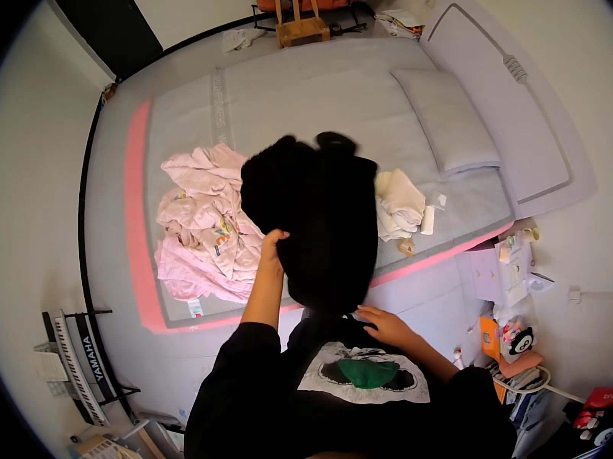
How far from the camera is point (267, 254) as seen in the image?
0.448 meters

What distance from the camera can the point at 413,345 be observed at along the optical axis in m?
0.424

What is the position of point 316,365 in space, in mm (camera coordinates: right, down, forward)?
(11, 189, 286)

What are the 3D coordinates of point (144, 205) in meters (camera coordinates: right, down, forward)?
(-0.884, -0.123, 1.053)

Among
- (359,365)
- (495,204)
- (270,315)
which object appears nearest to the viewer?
(359,365)

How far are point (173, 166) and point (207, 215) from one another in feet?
1.198

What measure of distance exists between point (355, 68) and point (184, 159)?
107.0cm

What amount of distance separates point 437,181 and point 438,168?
0.235ft

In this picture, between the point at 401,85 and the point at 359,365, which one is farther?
the point at 401,85

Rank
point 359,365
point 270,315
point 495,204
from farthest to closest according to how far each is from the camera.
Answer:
point 495,204
point 270,315
point 359,365

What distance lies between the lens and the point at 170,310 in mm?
985

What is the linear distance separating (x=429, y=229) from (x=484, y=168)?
0.560 meters

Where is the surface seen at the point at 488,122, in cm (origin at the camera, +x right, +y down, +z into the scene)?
(99.2, -58.9, 90.3)

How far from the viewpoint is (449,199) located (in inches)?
38.55

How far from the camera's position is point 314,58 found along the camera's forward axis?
1.143 meters

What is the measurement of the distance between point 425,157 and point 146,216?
1463 mm

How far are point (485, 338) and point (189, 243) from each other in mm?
2029

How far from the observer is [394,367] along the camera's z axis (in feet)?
0.913

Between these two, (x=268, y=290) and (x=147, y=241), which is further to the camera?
(x=147, y=241)

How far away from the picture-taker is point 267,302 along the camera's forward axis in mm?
444

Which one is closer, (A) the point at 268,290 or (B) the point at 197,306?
(A) the point at 268,290

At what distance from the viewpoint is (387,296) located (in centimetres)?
141.6

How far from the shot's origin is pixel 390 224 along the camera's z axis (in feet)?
2.843
